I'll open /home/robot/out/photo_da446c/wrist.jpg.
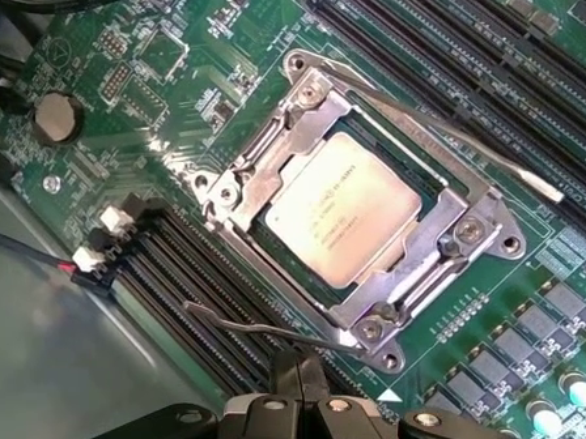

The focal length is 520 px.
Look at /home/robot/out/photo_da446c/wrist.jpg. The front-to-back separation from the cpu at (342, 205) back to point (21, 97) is 1.5 in.
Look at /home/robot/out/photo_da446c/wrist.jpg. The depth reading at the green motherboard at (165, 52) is 7.7 in.
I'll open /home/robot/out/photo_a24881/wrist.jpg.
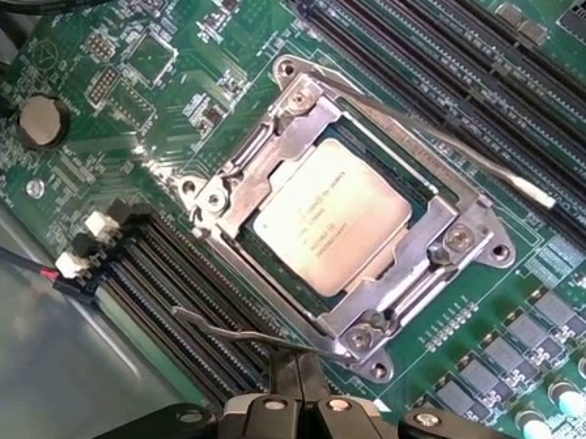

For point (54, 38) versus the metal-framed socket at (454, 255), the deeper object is point (54, 38).
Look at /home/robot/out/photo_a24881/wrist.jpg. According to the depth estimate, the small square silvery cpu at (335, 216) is 6.8 in from the camera.
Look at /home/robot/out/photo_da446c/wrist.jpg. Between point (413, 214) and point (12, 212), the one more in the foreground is point (413, 214).
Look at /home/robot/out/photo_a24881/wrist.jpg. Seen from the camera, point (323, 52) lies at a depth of 7.0 in.
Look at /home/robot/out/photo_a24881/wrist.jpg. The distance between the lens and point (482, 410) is 6.7 in.
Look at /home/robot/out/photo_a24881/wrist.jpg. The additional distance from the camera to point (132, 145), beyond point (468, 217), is 1.2 in.
